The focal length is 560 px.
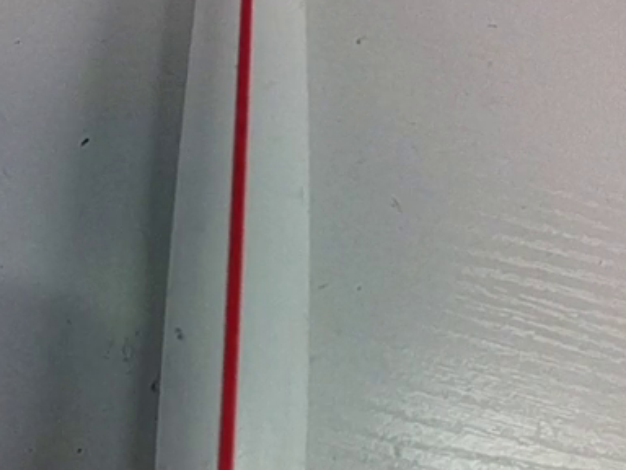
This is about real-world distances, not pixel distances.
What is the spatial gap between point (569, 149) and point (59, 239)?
4.80 inches

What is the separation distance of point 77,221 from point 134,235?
0.55 inches

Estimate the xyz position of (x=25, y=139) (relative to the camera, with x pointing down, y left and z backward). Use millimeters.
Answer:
(-24, 68, -120)

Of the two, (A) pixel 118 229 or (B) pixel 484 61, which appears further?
(B) pixel 484 61

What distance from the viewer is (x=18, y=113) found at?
12.2 cm

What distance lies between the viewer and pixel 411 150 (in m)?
0.124

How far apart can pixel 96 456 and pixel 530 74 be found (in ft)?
0.448

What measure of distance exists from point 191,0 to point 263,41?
2.9cm

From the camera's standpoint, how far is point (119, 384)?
0.333 ft

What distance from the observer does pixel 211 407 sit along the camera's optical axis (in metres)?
0.093

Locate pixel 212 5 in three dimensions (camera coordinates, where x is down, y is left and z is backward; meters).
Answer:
(-0.058, 0.023, -0.130)

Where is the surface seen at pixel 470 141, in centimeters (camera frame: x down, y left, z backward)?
(-2.2, -3.7, -12.6)

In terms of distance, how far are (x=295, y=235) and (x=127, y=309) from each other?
3.7cm

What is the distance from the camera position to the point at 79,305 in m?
0.107

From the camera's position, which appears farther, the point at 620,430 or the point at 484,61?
the point at 484,61

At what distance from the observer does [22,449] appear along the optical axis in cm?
9.5

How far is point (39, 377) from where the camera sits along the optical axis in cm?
10.1

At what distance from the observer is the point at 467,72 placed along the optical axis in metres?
0.134

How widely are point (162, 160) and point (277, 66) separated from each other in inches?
1.35

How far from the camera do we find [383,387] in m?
0.105
